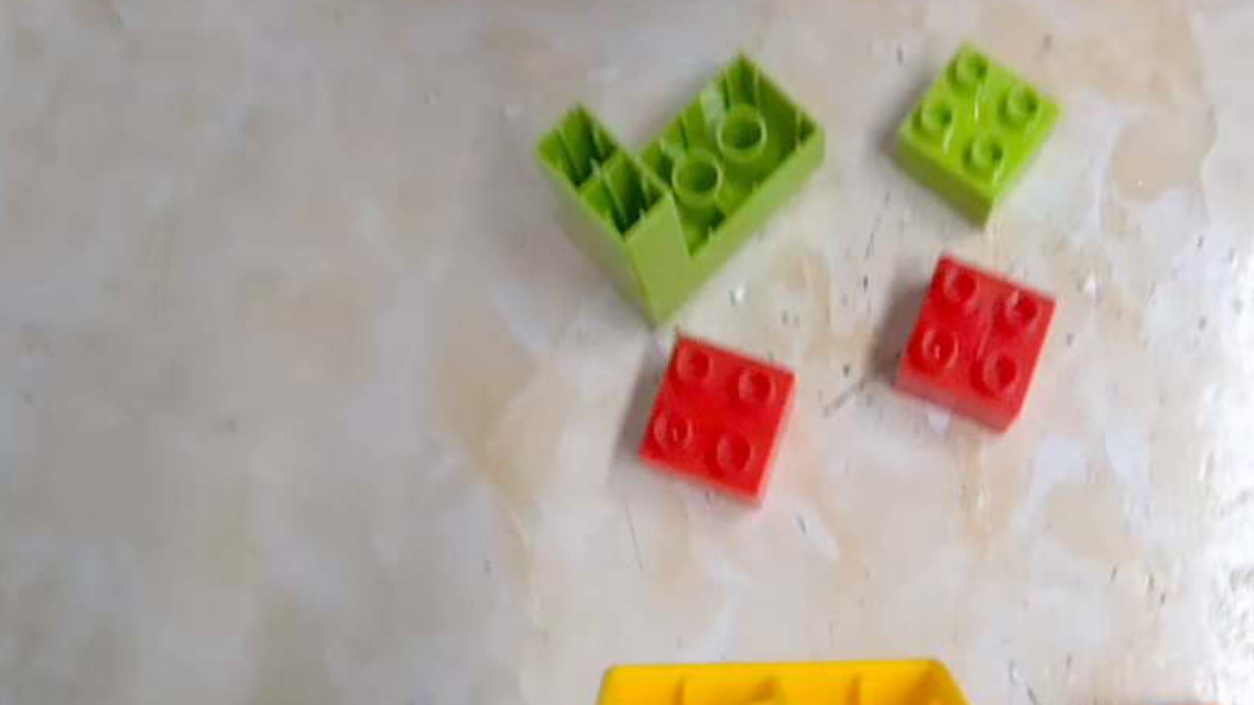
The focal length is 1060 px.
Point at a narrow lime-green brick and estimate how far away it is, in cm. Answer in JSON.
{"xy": [978, 127], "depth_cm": 27.7}
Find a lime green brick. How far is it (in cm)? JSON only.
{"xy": [662, 212], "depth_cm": 23.4}
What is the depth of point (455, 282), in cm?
29.2
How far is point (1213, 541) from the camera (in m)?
0.268
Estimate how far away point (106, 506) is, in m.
0.280
